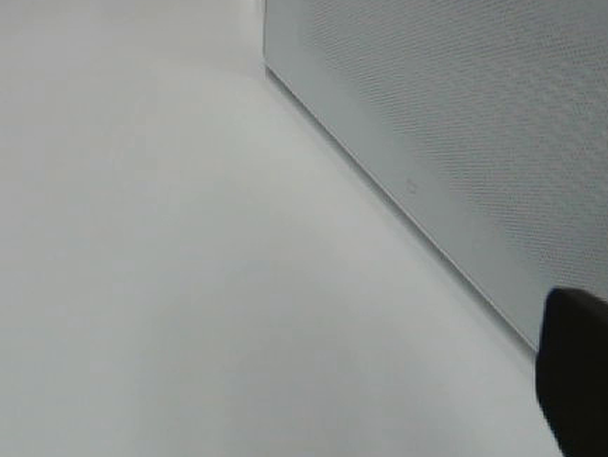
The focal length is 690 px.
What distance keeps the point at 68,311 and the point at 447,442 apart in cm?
21.7

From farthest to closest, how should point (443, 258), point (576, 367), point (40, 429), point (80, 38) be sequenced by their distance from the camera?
point (80, 38) → point (443, 258) → point (40, 429) → point (576, 367)

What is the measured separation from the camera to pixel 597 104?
0.289 m

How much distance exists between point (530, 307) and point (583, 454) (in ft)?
0.922

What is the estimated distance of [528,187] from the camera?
34.4 cm

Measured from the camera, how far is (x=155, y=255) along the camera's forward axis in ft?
1.390

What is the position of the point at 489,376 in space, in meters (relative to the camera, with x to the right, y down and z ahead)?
(0.099, 0.078, 0.390)

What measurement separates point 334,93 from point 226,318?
16.6 centimetres

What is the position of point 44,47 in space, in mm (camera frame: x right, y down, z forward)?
(-207, -144, 533)

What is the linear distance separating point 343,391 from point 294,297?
62 millimetres

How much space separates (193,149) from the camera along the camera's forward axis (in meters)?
0.476

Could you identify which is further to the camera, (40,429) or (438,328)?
(438,328)

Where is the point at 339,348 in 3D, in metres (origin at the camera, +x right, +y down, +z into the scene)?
(0.019, 0.066, 0.394)

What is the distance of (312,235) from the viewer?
438mm

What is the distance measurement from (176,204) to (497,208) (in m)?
0.200

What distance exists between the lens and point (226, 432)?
0.363m

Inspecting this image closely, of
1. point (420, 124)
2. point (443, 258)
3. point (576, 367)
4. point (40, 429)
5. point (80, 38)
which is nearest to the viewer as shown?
point (576, 367)

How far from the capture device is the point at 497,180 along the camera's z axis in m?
0.360

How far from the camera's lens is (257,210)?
448 mm

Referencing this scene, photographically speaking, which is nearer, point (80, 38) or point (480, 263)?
point (480, 263)

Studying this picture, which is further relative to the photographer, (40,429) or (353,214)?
(353,214)

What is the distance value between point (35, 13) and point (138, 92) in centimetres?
13.6

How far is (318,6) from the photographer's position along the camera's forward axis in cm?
43.1
